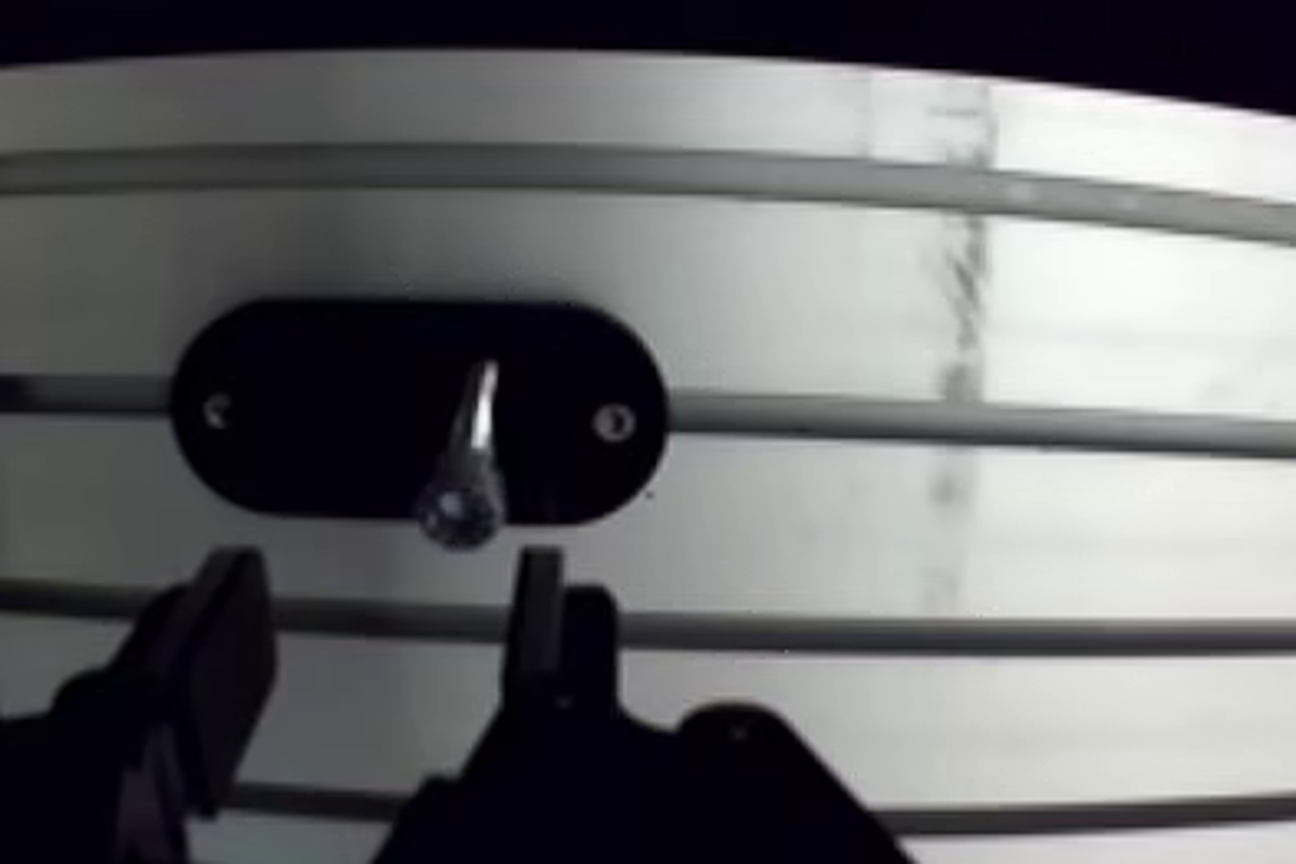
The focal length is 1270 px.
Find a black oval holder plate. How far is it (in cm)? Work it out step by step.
Position in the image: (318, 387)
Opposite edges: (169, 406), (667, 418)
Span in the image = sqrt((667 - 169)^2 + (418 - 406)^2) = 498 px
True span: about 10.4 cm
Depth = focal length * true span / span in the image = 1270 * 10.4 / 498 = 26.5 cm
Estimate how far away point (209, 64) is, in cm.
24.5
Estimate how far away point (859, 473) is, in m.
0.268
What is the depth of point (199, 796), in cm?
14.4
